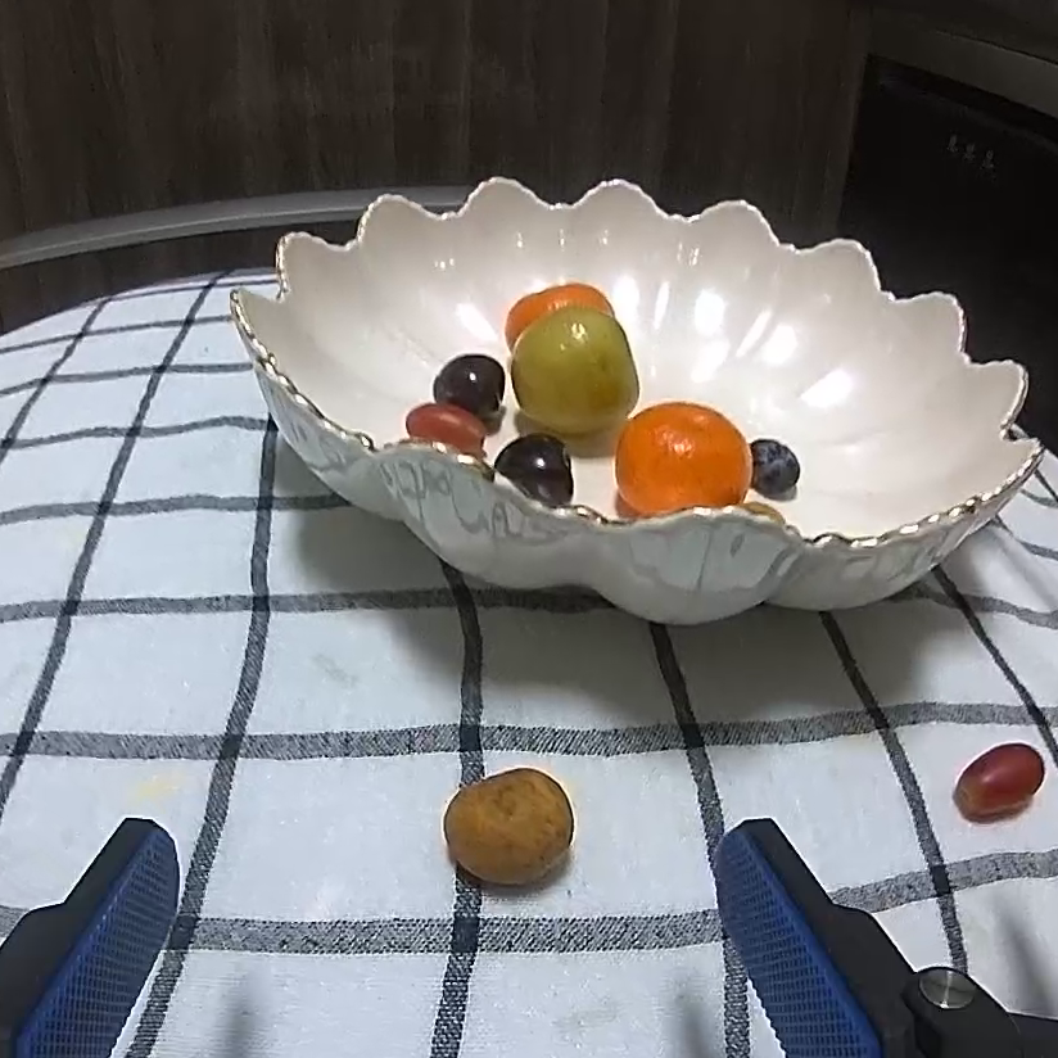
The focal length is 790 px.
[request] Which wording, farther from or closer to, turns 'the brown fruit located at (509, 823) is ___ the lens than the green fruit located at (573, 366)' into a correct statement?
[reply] closer to
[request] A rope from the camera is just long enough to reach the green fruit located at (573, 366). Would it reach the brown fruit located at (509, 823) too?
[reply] yes
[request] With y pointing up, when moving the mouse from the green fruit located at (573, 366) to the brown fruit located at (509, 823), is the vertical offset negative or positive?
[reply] negative
